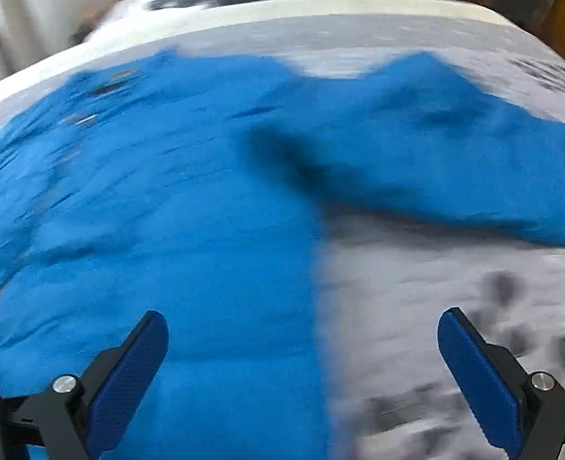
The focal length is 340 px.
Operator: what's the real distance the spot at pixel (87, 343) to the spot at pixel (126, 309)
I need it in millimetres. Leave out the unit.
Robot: 31
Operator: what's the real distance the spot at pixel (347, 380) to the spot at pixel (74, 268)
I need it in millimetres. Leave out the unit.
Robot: 181
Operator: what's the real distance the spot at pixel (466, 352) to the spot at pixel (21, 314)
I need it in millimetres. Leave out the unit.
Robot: 238
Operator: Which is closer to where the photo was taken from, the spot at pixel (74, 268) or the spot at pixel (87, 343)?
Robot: spot at pixel (87, 343)
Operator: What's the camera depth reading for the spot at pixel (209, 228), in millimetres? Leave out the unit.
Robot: 196
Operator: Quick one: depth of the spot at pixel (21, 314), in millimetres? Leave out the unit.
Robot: 164
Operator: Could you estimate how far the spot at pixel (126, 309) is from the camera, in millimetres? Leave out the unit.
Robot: 170
